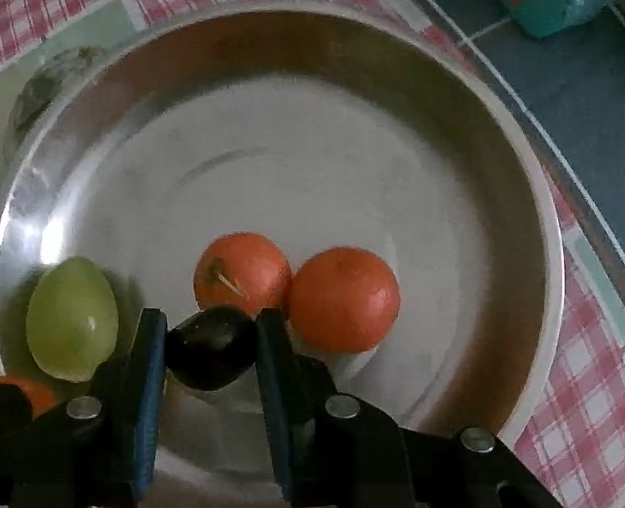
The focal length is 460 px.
Compute the depth of the dark plum seen at (212, 347) in camera coordinates. In m, please. -> I'd estimate 0.114 meters.
Looking at this photo, what's the depth of the metal plate seen at (488, 172)? In m, please. -> Estimated at 0.172 meters.
Estimate the distance between the camera and point (9, 122). In m, please. -> 0.208 meters.
What is the distance between the camera and point (472, 59)? In m, please. -> Close to 0.208 meters.
Report the depth value at the green pear seen at (71, 327). In m, please. -> 0.150 meters, roughly.
Which of point (63, 33) and point (398, 198) is at the greater distance from the camera? -> I'd go with point (63, 33).
